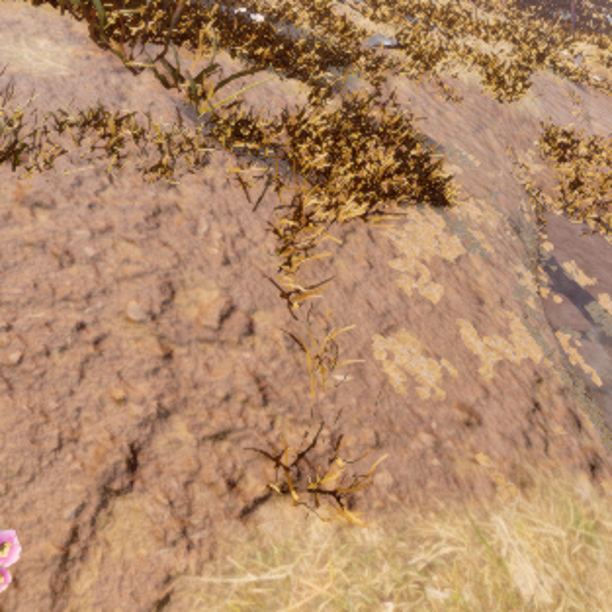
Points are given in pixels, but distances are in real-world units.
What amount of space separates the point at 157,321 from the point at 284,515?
1.83m

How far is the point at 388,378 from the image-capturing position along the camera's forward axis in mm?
5969

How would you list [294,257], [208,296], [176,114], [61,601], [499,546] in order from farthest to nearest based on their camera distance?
[176,114]
[294,257]
[208,296]
[499,546]
[61,601]

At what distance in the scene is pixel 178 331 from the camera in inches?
209

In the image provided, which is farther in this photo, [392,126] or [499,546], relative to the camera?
[392,126]

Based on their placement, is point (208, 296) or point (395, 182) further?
point (395, 182)

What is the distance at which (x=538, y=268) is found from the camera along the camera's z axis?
32.2 feet

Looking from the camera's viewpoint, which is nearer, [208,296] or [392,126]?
[208,296]

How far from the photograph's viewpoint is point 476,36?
53.0 feet

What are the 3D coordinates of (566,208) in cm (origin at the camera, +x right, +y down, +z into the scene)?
(514, -198, 1209)

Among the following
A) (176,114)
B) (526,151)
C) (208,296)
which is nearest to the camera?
(208,296)

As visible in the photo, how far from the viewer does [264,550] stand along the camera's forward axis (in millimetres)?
4385

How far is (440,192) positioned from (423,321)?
2539 millimetres

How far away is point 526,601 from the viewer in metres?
5.01

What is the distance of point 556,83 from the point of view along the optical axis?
55.6 ft

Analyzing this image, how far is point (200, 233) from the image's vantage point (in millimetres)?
6272

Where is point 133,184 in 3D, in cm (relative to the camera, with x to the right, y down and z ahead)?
(-177, -128, 637)

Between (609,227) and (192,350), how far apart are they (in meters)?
10.0

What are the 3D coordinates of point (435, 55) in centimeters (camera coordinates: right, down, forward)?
(292, -567, 1333)

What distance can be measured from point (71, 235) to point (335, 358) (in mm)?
2560

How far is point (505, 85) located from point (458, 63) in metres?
1.18

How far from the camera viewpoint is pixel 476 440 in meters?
5.92

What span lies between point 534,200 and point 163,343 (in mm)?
8358
